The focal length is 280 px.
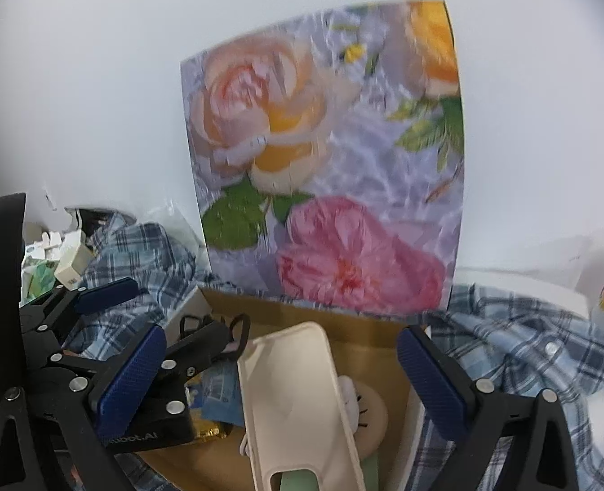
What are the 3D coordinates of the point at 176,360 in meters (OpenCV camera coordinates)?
(-0.056, 0.053, 0.109)

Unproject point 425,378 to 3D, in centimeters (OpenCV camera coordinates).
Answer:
(4.6, 4.8, 8.5)

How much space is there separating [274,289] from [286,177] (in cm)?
13.2

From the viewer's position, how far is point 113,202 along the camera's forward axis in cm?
48.9

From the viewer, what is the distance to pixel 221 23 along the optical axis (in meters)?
0.222

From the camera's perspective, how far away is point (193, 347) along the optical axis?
0.122 metres

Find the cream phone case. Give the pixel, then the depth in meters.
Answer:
(303, 418), 0.158 meters

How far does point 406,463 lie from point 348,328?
13.0 cm

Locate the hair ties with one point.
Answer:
(238, 328)

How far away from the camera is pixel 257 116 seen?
24.7 cm

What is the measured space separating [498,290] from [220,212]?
0.318 m

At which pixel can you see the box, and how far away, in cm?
[370, 341], 23.3 cm

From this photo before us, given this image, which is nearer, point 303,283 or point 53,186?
point 303,283

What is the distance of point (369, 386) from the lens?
205 millimetres

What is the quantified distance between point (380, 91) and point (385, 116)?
2.2 cm

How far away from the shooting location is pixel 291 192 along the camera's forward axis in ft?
0.866

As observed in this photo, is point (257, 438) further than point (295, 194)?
No

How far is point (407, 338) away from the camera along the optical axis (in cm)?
10.4

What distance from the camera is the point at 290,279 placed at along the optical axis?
305 mm

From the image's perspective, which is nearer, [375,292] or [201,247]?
[375,292]
